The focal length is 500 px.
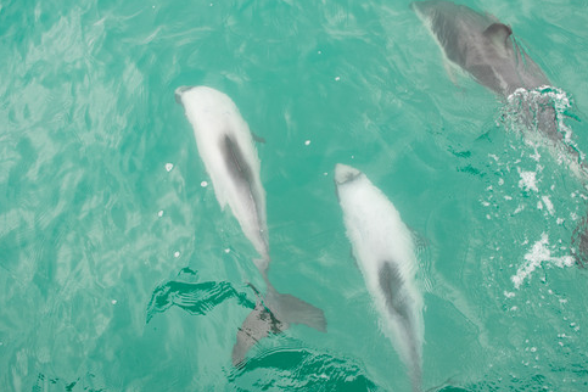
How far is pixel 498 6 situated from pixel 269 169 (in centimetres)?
465

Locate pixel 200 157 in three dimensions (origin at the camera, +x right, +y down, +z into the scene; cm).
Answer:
(-136, -56, 732)

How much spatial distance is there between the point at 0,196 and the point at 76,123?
5.06 feet

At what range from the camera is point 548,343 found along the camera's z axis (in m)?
5.57

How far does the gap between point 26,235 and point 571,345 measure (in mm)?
7172

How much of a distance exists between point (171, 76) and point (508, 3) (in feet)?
18.4

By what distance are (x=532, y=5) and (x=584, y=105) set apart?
208 cm

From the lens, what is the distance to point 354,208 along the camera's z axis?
6.71 m

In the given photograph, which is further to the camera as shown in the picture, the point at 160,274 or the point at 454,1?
the point at 454,1

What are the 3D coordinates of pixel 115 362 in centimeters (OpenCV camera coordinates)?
(-222, 206, 630)

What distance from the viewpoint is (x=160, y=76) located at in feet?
27.0

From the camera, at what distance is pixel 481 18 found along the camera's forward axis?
7.66m

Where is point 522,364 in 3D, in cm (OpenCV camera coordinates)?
(251, 185, 551)

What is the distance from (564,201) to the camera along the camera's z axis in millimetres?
6109

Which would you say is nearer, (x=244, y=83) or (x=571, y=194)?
(x=571, y=194)

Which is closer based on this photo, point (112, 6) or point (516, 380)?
point (516, 380)

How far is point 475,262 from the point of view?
20.2 feet

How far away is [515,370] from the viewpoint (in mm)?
5502

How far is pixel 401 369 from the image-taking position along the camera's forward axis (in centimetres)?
561

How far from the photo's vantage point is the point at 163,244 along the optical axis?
22.6 feet

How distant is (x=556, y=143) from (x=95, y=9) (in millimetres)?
7786

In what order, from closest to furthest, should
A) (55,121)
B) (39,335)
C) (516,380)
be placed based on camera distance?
(516,380)
(39,335)
(55,121)

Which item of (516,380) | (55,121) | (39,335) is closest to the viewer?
(516,380)
